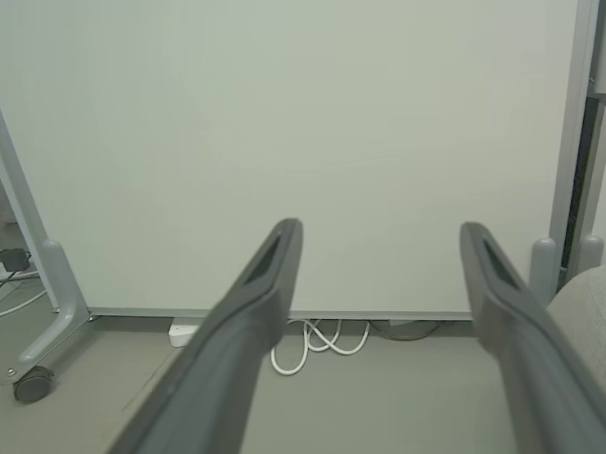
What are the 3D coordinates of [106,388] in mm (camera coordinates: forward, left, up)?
(841, 365, -306)

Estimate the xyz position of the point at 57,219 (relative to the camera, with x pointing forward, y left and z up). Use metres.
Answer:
(0.871, 0.470, 0.016)

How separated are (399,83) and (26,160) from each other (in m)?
0.69

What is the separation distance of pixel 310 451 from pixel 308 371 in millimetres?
168

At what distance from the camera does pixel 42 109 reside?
0.77 meters

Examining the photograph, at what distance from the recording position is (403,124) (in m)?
0.61

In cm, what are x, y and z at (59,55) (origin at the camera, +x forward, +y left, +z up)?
(71.3, 39.2, 28.0)

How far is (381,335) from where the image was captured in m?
0.84

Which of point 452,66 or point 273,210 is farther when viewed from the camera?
point 273,210

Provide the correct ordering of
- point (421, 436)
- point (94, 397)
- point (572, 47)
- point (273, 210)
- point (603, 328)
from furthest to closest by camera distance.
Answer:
1. point (94, 397)
2. point (273, 210)
3. point (421, 436)
4. point (572, 47)
5. point (603, 328)

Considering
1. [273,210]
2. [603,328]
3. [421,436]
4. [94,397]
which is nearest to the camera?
[603,328]

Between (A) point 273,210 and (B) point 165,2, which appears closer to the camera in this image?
(B) point 165,2

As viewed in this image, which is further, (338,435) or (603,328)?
(338,435)

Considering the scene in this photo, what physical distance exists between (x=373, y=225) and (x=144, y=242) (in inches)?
17.56

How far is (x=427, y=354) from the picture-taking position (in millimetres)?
774

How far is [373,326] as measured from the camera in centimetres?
87.0

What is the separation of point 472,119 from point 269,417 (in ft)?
1.96

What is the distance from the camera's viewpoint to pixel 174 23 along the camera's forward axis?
0.64 meters

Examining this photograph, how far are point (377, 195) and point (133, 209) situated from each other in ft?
1.49

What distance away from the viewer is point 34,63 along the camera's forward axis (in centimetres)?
73.1

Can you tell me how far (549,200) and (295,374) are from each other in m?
0.56

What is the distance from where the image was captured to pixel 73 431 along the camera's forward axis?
76.1 centimetres

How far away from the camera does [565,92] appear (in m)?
0.53
